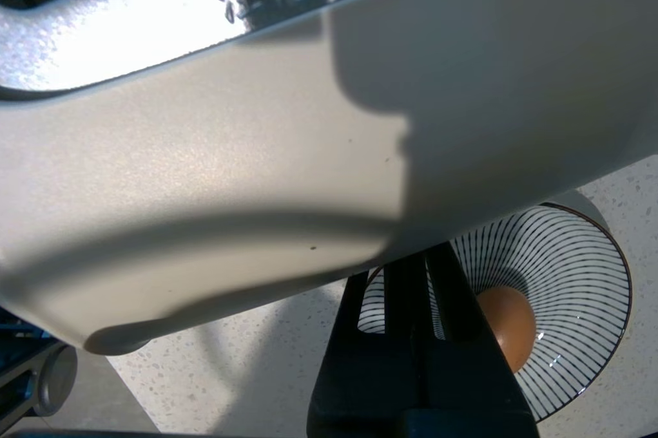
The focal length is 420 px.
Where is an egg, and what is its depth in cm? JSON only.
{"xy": [503, 301], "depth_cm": 23.6}
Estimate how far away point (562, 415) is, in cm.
33.2
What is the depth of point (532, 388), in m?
0.287
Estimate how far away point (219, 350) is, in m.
0.263
